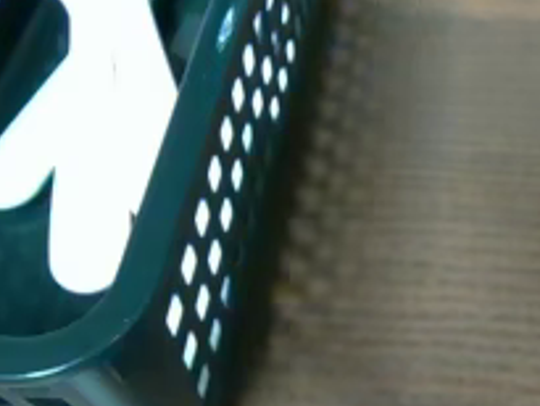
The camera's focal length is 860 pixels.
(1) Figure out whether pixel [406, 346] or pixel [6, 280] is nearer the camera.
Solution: pixel [406, 346]
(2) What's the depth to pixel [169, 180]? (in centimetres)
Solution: 16.1 cm
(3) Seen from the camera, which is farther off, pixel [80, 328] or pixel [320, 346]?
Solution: pixel [320, 346]
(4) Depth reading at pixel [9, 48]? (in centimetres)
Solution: 31.9 cm
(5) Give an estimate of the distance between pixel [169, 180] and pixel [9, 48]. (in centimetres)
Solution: 17.9 cm
